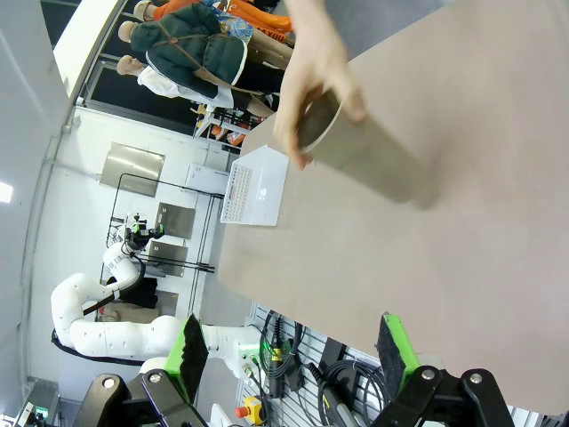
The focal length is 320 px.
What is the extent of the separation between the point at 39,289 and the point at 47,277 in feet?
0.674

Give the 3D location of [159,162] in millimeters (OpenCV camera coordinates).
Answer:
(-1688, -838, 4068)

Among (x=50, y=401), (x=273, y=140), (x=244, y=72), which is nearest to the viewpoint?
(x=273, y=140)

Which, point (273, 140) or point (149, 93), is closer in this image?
point (273, 140)

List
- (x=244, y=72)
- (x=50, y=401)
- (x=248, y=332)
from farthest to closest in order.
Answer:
(x=50, y=401), (x=244, y=72), (x=248, y=332)

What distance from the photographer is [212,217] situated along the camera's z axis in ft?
14.400

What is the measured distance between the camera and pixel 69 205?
11.522 feet

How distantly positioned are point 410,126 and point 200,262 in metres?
4.076

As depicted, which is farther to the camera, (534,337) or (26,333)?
(26,333)

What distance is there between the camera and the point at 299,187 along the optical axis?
0.772 meters

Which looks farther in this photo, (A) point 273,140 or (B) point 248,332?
(B) point 248,332

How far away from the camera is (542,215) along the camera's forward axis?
27.3cm

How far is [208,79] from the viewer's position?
202.7 centimetres

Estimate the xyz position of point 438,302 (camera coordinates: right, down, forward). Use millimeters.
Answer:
(198, 101, 379)

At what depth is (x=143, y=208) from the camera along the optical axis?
3983 mm

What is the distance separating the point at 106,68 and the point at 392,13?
368.4cm

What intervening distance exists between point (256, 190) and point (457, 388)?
3.096ft

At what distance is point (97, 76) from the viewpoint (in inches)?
138.50

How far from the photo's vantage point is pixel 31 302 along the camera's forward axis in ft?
10.590

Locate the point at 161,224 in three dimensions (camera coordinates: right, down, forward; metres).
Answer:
(-1.643, -0.004, 4.079)

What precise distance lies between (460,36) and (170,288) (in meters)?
4.269

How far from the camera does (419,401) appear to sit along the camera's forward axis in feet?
0.253

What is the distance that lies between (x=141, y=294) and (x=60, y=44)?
3436 mm
